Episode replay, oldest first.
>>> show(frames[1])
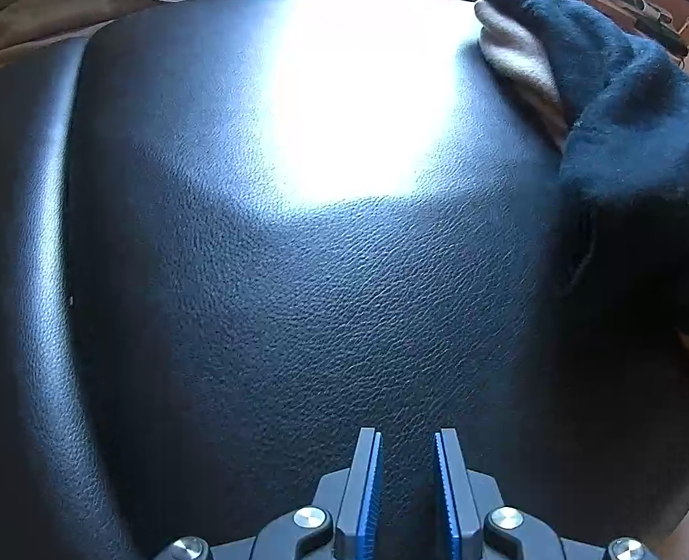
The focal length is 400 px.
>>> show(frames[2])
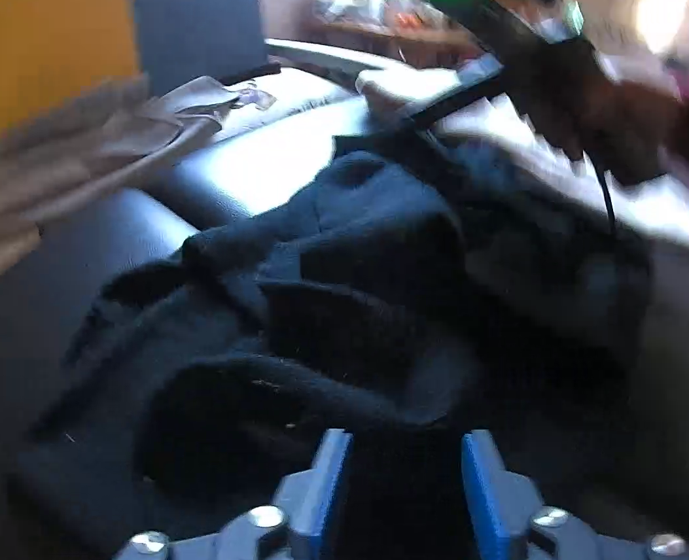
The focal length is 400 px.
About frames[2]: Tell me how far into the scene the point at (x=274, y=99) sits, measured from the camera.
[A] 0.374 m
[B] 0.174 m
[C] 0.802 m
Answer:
C
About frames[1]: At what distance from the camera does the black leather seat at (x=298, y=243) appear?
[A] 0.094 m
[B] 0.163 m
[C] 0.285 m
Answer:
B
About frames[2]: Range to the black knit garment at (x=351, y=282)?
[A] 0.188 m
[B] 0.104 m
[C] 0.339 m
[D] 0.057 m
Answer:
A
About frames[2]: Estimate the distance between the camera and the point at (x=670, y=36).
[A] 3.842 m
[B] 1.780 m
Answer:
B
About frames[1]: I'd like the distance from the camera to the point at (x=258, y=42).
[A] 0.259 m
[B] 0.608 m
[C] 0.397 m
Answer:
A
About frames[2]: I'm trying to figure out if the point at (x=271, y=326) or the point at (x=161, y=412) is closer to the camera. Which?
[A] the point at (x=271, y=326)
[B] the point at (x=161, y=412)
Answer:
B
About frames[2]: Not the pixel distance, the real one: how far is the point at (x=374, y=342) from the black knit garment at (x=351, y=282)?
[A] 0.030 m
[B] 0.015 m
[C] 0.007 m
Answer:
A
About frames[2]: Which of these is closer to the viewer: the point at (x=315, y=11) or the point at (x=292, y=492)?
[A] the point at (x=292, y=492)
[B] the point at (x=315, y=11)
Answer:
A
